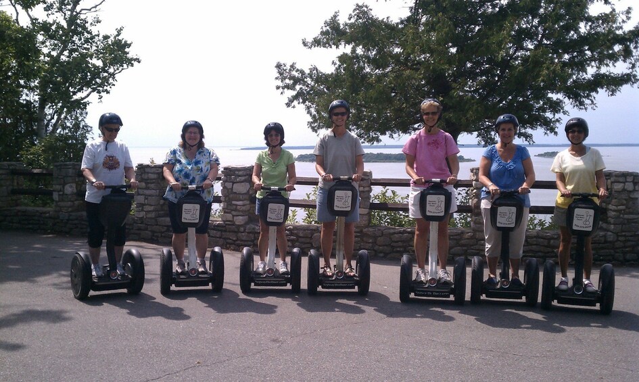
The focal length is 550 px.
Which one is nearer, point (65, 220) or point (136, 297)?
point (136, 297)

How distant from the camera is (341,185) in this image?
21.0ft

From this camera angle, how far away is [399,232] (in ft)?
31.0

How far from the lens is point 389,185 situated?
977 cm

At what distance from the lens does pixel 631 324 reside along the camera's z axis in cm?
557

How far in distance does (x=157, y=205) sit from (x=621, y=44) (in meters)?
12.0

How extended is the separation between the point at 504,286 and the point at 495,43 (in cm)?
754

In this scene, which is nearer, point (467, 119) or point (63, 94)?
point (467, 119)

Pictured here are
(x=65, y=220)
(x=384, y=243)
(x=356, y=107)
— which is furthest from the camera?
(x=356, y=107)

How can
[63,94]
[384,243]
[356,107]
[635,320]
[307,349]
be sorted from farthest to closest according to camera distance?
[63,94]
[356,107]
[384,243]
[635,320]
[307,349]

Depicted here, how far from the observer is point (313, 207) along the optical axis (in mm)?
10297

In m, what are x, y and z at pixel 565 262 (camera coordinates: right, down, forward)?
(2.84, 0.83, 6.31)

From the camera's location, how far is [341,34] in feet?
52.6

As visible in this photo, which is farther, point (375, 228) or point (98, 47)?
point (98, 47)

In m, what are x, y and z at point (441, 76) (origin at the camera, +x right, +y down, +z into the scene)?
(3.04, -2.85, 13.67)

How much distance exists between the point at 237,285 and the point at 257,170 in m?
1.59

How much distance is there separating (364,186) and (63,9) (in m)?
15.7

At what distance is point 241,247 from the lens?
33.0ft

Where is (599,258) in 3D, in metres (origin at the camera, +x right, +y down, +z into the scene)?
(4.56, 1.10, 8.91)

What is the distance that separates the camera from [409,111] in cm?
1453

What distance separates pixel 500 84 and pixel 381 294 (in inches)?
325

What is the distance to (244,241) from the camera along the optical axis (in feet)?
32.9

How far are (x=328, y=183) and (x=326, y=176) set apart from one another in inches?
12.9
